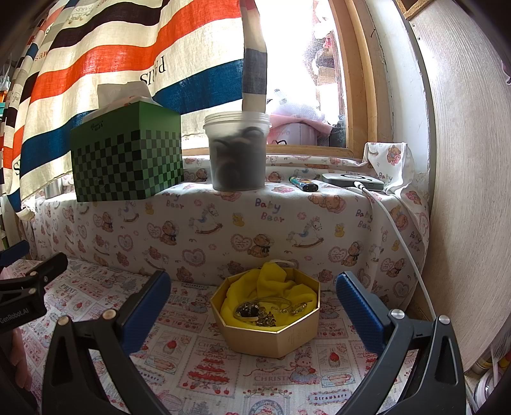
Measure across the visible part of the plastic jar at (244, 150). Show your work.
Actual size: about 7.6 cm
Edge pixels: (209, 152), (265, 149)
Size in pixels = sqrt((265 - 209)^2 + (152 - 149)^2) = 56 px
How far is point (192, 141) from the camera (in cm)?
36.1
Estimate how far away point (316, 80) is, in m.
0.38
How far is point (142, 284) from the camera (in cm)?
26.5
